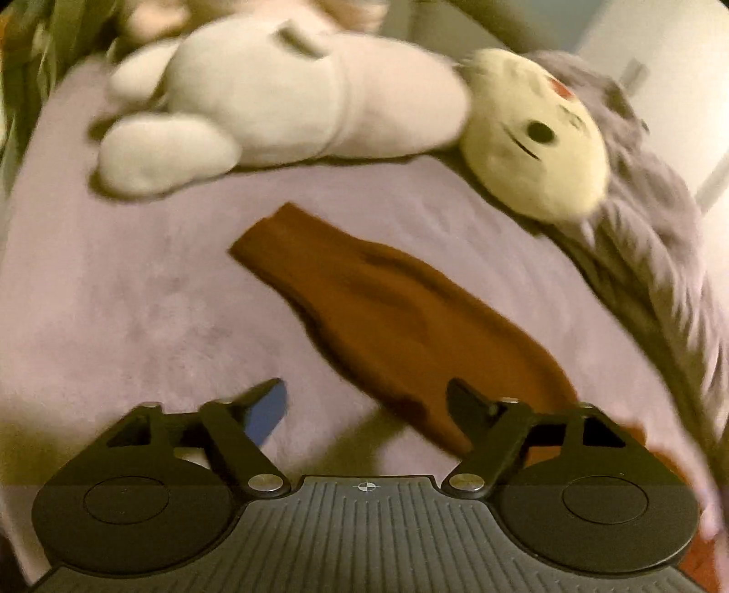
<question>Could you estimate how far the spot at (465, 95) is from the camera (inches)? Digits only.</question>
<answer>14.9</answer>
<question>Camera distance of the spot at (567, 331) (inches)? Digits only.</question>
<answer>12.6</answer>
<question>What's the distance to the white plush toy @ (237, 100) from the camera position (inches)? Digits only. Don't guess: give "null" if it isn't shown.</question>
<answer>7.3</answer>
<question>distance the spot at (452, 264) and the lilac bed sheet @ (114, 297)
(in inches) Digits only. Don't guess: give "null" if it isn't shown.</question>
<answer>9.8</answer>
